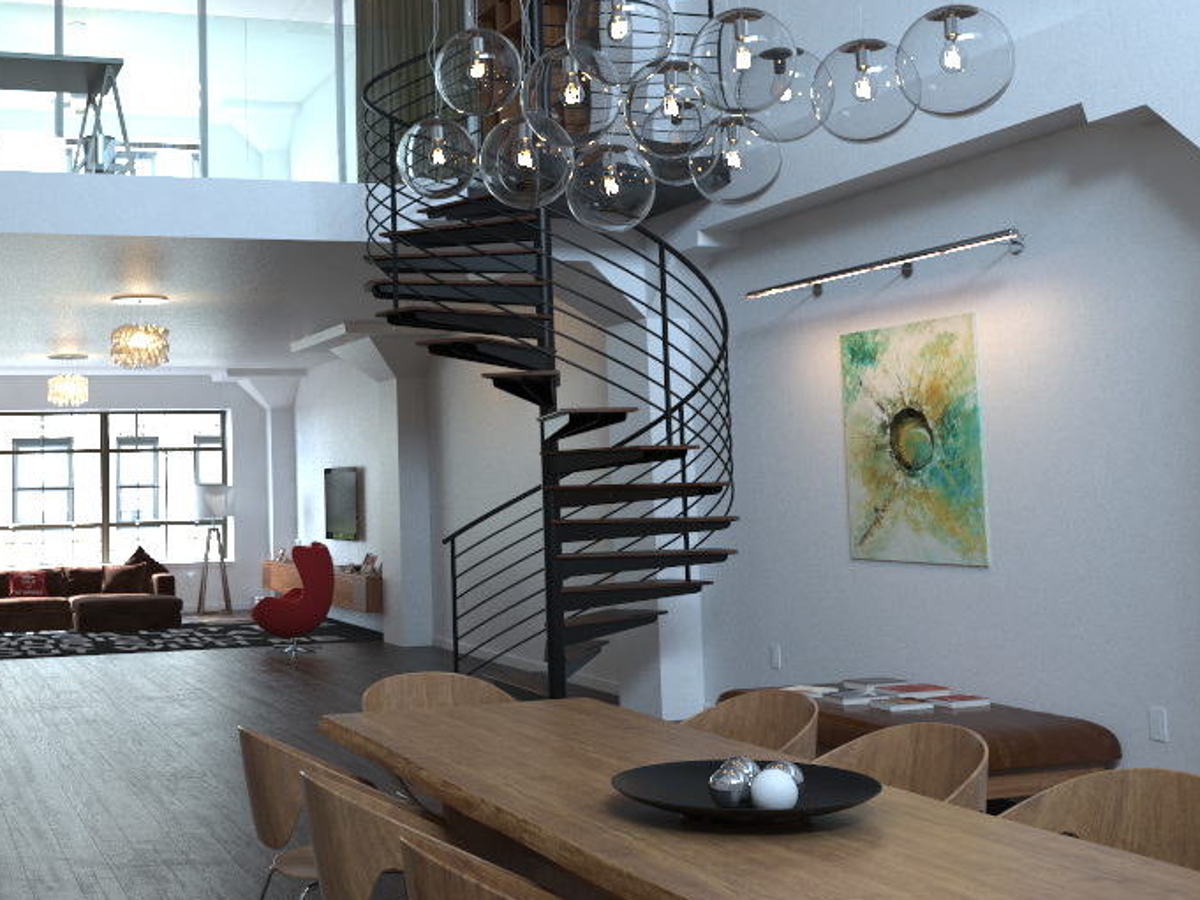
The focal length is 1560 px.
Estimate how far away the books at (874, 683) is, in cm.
773.4
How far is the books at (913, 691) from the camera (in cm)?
742.5
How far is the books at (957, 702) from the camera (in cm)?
711.0
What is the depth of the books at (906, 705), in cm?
705.2
